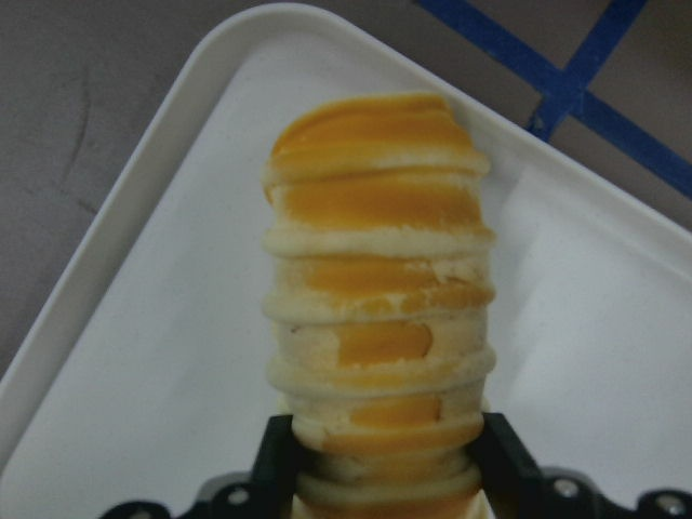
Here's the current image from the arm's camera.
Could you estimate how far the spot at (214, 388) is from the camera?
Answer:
Approximately 170 mm.
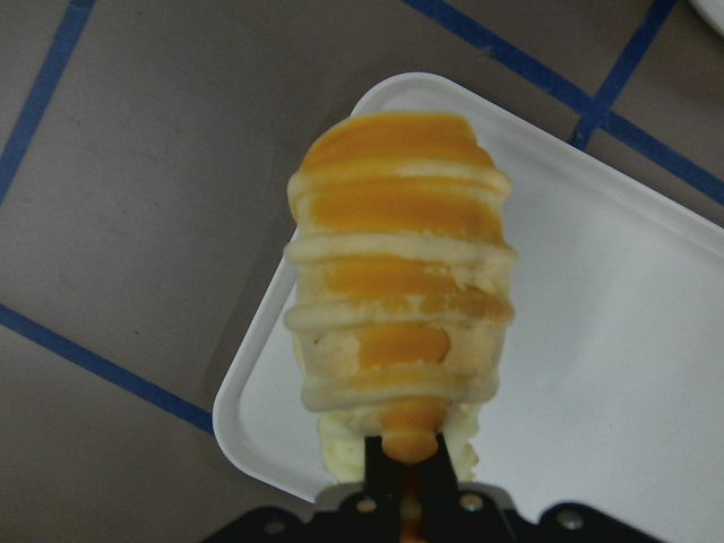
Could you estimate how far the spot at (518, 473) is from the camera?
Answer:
Approximately 288 mm.
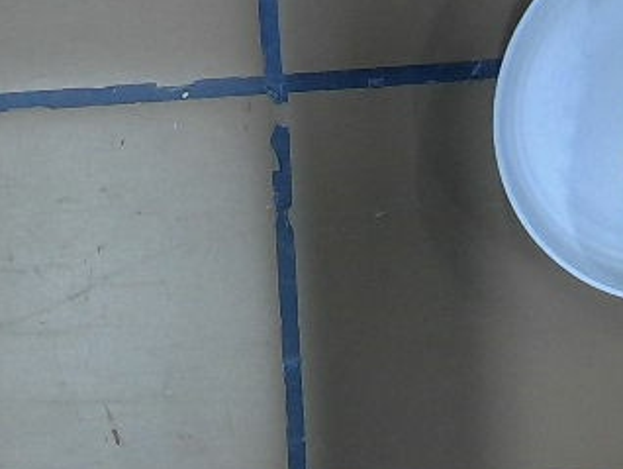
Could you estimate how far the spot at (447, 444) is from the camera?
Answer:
Approximately 540 mm.
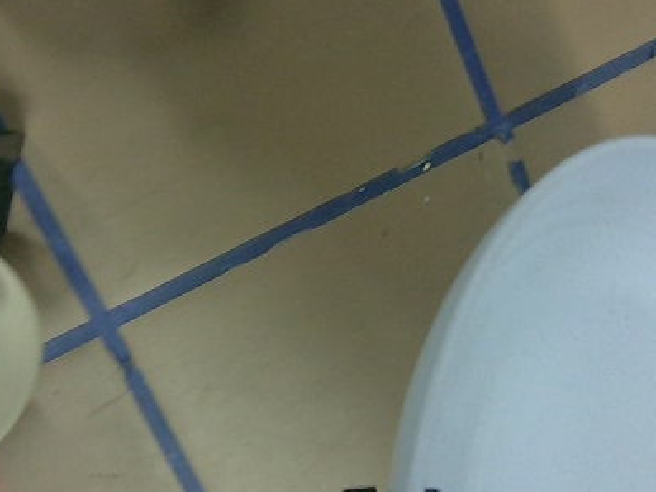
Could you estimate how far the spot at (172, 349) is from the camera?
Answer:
Approximately 406 mm.
